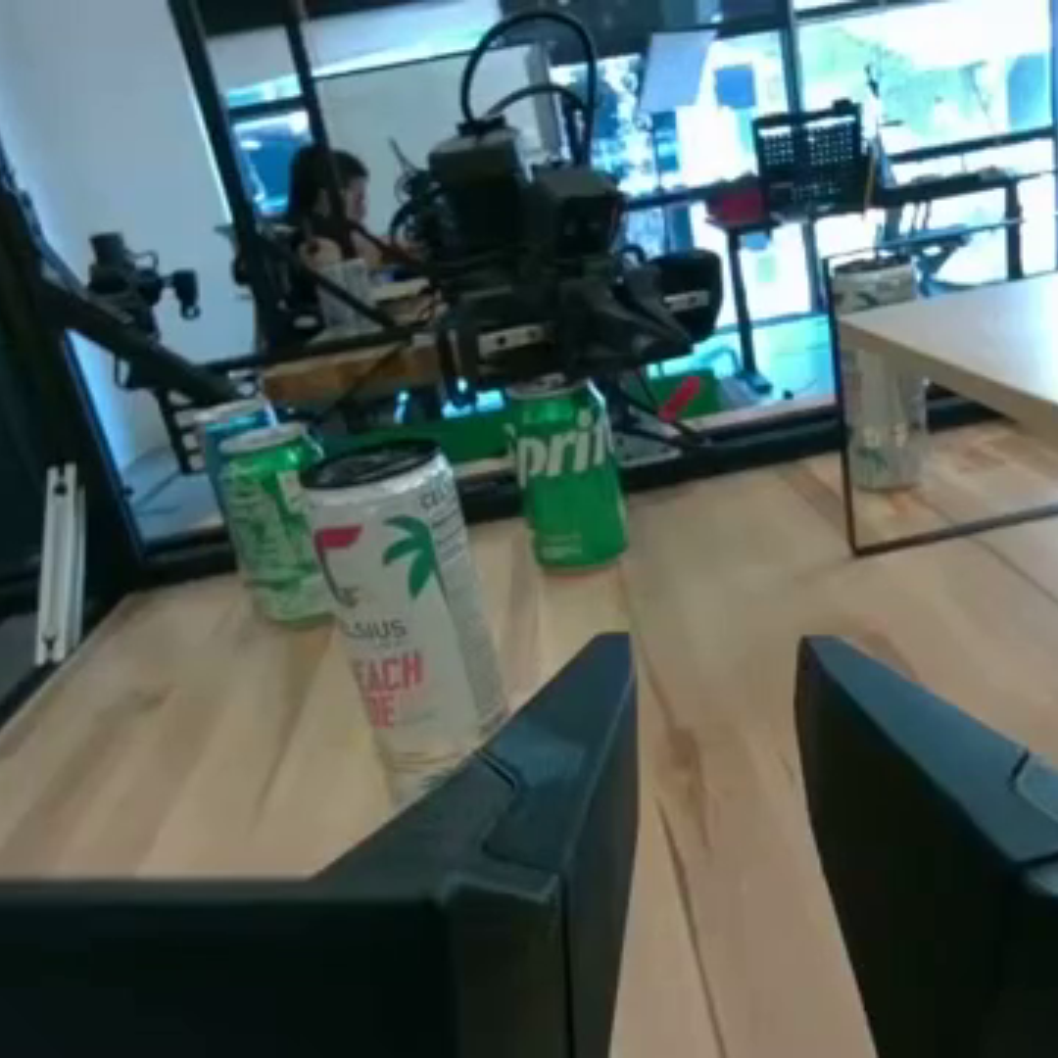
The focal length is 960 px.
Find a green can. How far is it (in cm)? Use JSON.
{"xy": [556, 427], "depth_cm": 59.6}
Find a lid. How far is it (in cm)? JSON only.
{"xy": [368, 465], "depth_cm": 34.9}
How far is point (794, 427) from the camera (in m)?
0.804
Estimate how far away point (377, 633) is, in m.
0.344
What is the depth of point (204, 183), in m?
3.184
